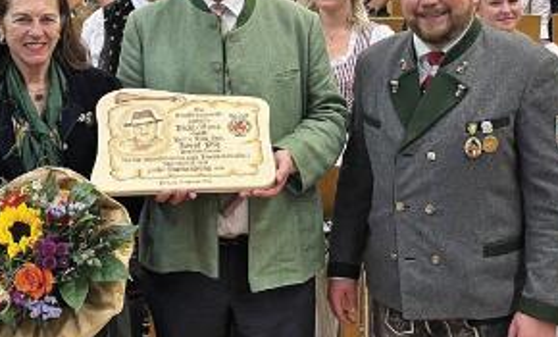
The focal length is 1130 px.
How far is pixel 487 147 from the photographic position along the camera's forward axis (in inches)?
108

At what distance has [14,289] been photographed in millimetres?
2577

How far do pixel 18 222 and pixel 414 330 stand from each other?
3.46 ft

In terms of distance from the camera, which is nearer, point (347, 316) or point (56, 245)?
point (56, 245)

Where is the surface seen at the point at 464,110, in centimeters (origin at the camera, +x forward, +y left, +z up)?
(277, -45, 14)

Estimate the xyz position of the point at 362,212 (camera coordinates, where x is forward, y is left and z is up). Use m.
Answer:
(3.04, -0.22, -0.12)

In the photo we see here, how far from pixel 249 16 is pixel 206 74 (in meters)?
0.19

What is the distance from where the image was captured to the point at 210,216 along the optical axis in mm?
2818

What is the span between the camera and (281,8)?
9.77 ft

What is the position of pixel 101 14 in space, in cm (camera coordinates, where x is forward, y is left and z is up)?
(501, 80, 69)

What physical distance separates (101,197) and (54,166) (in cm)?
20

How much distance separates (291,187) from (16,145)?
2.29ft

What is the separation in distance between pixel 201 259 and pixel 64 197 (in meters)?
0.41

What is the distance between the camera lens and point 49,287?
257 cm

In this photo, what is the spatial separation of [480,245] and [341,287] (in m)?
0.44

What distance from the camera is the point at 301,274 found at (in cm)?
289

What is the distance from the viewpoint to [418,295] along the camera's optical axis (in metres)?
2.82

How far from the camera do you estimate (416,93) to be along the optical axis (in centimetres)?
282

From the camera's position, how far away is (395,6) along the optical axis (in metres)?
7.93
